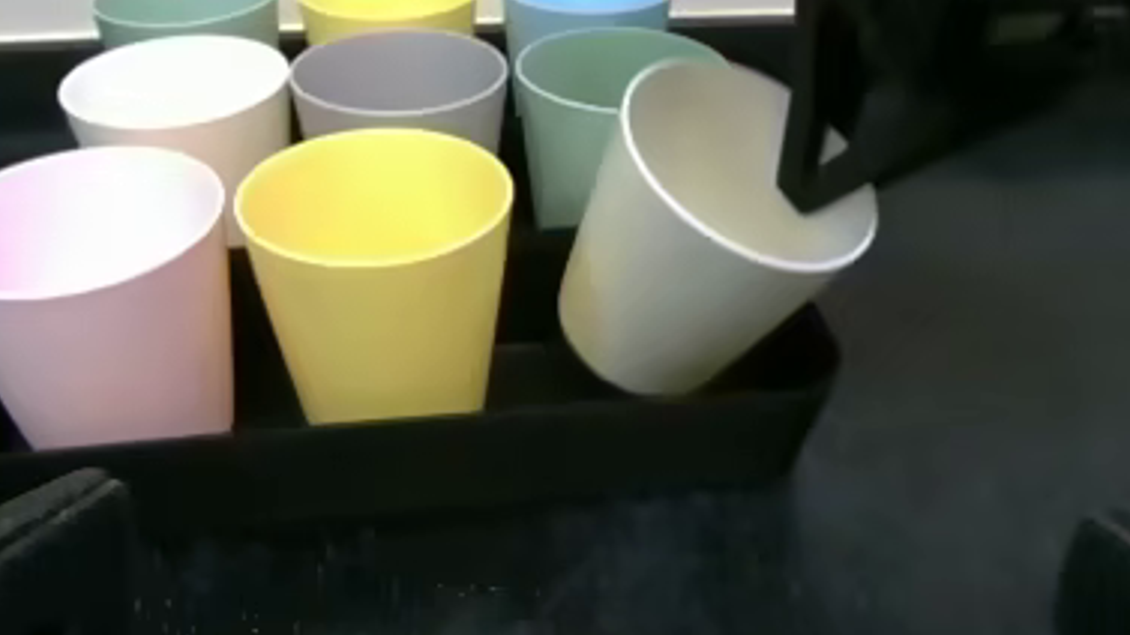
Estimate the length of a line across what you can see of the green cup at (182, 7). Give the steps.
Actual size ≈ 8.0 cm
Opposite edges: (94, 9), (277, 6)
Size in pixels = √((277 − 94)² + (9 − 6)²) = 183 px
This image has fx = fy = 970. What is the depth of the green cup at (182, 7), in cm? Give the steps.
Depth = focal length × actual size ÷ size in pixels = 970 × 8.0 ÷ 183 = 42.4 cm
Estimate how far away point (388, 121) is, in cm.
35.0
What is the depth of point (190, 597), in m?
0.27
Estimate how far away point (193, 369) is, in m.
0.28
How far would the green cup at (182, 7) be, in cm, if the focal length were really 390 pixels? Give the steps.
Depth = focal length × actual size ÷ size in pixels = 390 × 8.0 ÷ 183 = 17.0 cm
